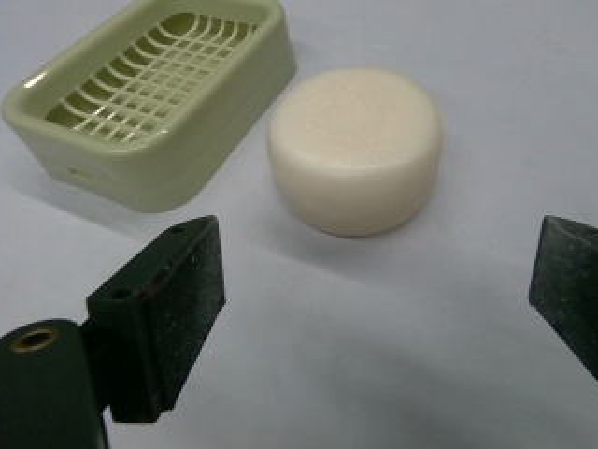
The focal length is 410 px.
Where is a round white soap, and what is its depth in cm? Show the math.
Location: (355, 133)
Edge pixels: (270, 151), (440, 151)
Size in the image = 440 − 270 = 170 px
True size ≈ 5.9 cm
Distance from the camera = focal length × true size ÷ size in the image = 410 × 5.9 ÷ 170 = 14.2 cm
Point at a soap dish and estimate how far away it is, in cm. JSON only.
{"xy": [133, 115], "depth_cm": 18.3}
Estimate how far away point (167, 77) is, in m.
0.202
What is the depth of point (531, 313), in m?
0.138
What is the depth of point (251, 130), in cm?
19.7
